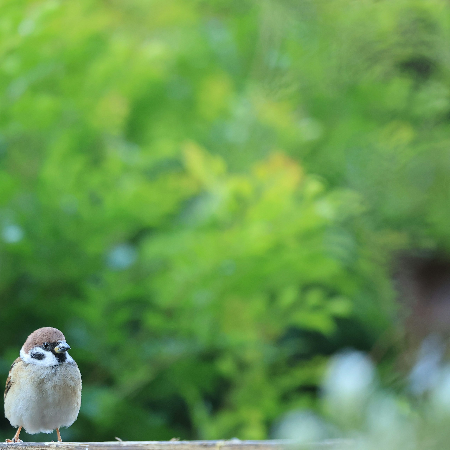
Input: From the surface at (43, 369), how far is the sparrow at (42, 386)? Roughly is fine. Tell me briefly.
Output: Best guess: 19 mm.
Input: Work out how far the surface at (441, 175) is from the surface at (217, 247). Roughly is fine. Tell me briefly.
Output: Roughly 260 mm in a straight line.
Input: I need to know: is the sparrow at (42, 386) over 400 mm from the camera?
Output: Yes
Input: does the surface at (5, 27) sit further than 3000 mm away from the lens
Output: No
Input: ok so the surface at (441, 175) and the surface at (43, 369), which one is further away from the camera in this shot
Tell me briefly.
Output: the surface at (441, 175)
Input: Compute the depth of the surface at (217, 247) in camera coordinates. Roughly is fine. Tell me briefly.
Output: Around 1067 mm.
